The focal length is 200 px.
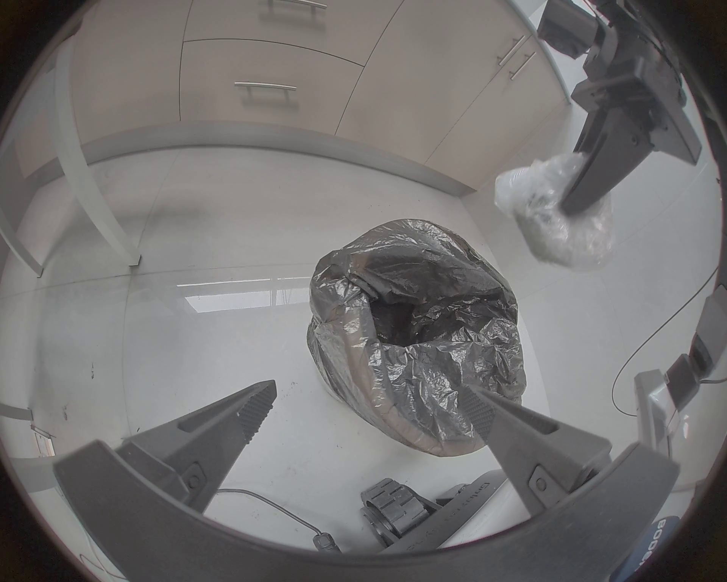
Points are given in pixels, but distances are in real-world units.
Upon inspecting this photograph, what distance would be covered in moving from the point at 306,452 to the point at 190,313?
30.1 centimetres

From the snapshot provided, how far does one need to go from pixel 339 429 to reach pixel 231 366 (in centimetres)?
20.8

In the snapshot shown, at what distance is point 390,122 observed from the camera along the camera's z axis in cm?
48.6

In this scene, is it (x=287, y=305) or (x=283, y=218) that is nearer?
(x=287, y=305)

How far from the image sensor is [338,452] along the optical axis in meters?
0.27

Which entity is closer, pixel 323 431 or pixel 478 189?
pixel 323 431

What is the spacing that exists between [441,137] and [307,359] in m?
0.81

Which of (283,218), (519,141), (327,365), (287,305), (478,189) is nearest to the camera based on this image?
(327,365)

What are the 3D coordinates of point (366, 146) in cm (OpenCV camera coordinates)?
(1.0, -49.8, 58.1)

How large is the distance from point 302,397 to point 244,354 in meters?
0.12

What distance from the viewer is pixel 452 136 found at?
1.825ft

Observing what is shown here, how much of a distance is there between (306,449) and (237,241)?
40.9cm

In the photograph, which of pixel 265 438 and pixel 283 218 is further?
pixel 283 218

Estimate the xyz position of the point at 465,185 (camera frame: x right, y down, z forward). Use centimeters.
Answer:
(52.4, -54.1, 86.3)

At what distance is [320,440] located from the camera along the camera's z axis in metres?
0.27

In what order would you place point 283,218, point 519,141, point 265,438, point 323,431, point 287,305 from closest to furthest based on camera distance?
point 265,438, point 323,431, point 287,305, point 283,218, point 519,141

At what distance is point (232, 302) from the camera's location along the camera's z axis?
0.31 meters

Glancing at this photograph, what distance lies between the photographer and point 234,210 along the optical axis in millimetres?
379

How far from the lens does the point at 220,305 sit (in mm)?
295

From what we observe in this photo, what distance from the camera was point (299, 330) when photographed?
342 millimetres

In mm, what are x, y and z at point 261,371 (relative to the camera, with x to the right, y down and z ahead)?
(-165, 131, 283)

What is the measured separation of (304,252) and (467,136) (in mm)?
731

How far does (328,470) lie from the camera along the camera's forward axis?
0.25 meters
